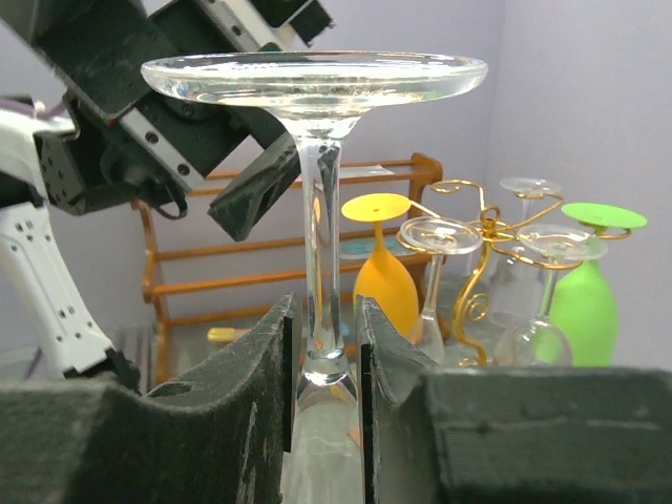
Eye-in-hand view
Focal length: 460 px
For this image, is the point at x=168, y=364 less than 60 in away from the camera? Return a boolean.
true
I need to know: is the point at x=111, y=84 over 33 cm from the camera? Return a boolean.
false
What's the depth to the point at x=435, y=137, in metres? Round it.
0.92 m
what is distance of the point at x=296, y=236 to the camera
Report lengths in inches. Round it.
34 in
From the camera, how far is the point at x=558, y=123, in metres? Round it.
0.78 m
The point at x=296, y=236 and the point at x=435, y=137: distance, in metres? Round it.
0.35 m
